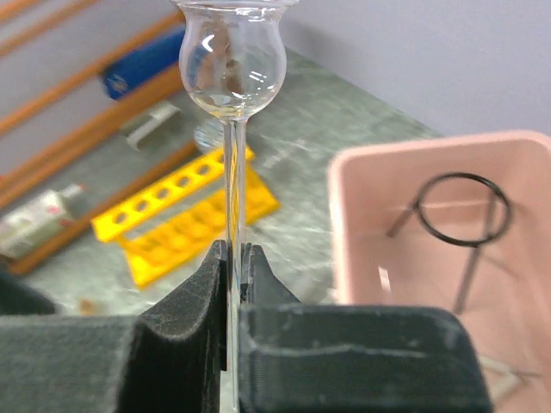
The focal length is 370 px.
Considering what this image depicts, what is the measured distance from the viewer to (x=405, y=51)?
20.84 inches

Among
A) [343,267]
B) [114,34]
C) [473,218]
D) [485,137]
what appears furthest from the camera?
[114,34]

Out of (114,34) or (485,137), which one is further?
(114,34)

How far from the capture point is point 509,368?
1.281 feet

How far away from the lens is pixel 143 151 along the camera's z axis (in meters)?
0.657

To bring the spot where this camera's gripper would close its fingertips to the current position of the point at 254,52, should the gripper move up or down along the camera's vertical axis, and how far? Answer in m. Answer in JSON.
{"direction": "up", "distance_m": 0.063}

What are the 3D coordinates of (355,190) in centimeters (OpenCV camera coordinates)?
(9.0, -1.8, 42.6)

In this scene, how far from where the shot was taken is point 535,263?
0.392 meters

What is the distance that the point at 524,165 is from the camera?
38.4 cm

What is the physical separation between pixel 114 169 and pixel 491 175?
57.0 centimetres

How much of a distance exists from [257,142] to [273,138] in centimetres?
2.7

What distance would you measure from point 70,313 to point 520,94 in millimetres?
647

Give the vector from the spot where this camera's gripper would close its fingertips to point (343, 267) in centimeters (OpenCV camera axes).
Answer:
(7.2, 3.5, 18.3)

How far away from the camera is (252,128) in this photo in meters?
0.650

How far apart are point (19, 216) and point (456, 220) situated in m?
0.643

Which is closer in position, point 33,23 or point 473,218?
point 473,218

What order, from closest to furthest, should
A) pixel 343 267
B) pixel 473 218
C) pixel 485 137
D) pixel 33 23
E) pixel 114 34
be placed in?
1. pixel 343 267
2. pixel 485 137
3. pixel 473 218
4. pixel 33 23
5. pixel 114 34

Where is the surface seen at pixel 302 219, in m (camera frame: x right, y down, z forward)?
(0.038, 0.019, 0.534)

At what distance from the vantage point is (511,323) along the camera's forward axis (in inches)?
16.25

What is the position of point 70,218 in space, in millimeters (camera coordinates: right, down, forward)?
(-331, 19, 582)

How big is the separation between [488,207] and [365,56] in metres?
0.302

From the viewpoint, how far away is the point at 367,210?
1.524ft

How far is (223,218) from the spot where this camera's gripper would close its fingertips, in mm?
402

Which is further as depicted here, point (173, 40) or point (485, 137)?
point (173, 40)

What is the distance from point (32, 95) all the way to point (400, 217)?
0.583 metres

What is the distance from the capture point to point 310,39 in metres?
0.686

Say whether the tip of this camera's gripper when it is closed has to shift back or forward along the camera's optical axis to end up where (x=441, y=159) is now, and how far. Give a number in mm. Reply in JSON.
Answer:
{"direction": "forward", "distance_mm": 248}
